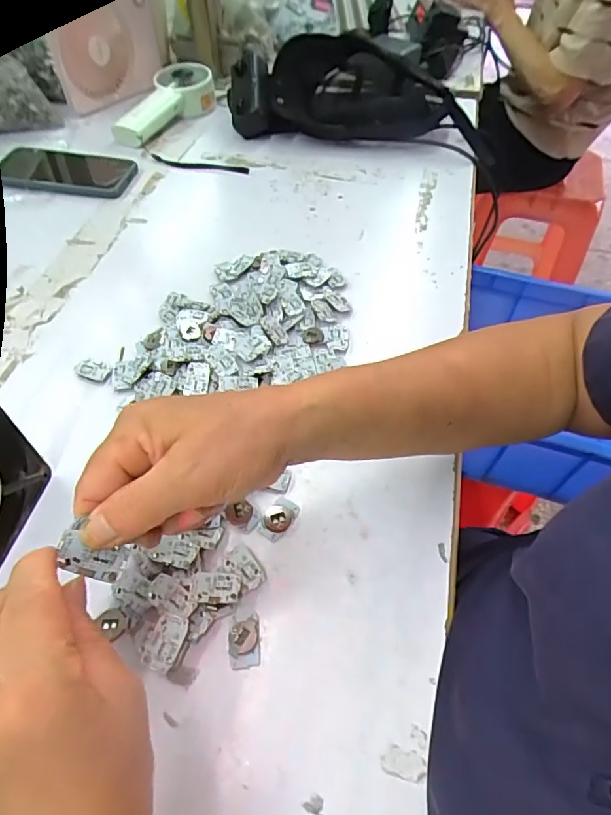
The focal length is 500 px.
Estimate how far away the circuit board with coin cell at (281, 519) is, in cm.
33.7
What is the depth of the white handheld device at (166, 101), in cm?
64.9
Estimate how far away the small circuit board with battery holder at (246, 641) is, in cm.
29.2
